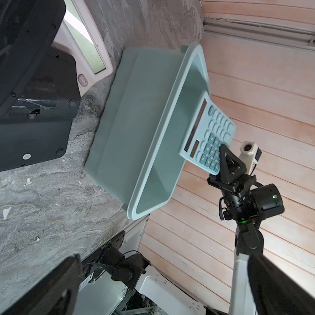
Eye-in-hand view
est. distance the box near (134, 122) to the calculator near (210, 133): 13.5 cm
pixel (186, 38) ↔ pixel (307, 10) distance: 31.1 cm
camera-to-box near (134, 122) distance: 29.4 cm
